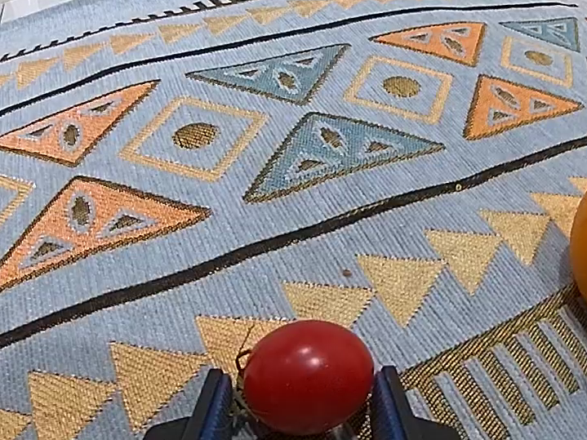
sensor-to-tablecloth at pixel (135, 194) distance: 18cm
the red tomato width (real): 3cm
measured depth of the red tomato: 11cm
